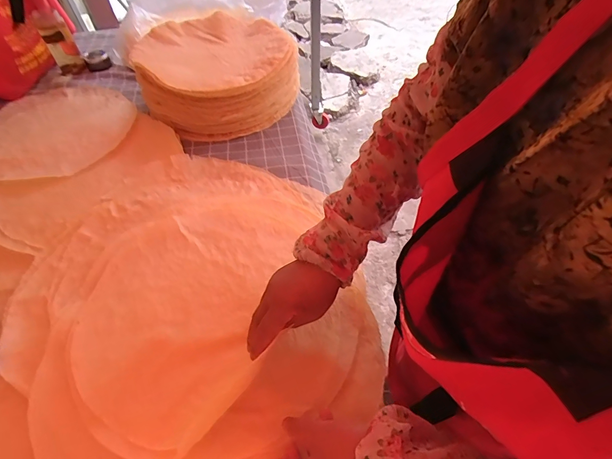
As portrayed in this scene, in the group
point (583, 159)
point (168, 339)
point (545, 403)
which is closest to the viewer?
point (583, 159)

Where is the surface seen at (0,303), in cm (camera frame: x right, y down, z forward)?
(-48.0, 11.5, 54.3)

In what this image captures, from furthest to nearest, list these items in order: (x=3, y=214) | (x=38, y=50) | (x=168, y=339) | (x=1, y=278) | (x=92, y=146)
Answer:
1. (x=38, y=50)
2. (x=92, y=146)
3. (x=3, y=214)
4. (x=1, y=278)
5. (x=168, y=339)

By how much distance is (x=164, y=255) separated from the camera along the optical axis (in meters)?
0.55

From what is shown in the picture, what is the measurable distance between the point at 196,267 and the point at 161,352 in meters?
0.13

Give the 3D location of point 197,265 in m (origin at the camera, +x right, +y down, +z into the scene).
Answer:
(-0.167, 0.055, 0.540)

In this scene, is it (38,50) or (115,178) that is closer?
(115,178)

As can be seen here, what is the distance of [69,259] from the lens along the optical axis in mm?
572

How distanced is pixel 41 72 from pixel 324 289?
1081 millimetres

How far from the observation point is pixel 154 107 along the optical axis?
777 mm

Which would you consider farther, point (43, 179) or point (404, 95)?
point (43, 179)

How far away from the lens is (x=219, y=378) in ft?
1.43

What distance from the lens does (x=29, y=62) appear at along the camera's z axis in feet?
3.04

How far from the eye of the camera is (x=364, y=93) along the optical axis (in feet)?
6.94

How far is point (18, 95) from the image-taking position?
952mm

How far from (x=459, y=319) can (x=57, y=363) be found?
1.621 ft

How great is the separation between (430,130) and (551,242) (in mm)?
133

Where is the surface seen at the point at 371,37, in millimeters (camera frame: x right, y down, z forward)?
(459, -1351, 2478)

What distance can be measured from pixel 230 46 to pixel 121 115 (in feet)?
1.02

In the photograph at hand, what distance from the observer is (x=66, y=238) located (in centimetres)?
59.7

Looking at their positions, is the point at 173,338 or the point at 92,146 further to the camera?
the point at 92,146

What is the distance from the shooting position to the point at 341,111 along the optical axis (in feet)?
6.53

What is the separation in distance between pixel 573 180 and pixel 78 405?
0.54 meters
